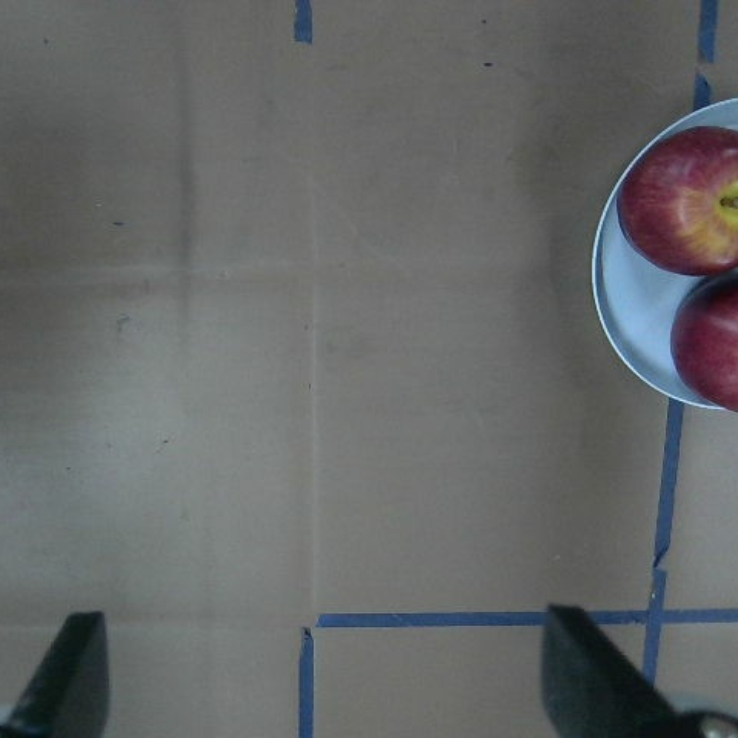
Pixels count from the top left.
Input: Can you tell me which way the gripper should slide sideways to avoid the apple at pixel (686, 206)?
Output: left
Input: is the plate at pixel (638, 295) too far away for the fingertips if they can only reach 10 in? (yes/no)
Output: Yes.
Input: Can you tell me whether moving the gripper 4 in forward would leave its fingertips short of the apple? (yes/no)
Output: Yes.
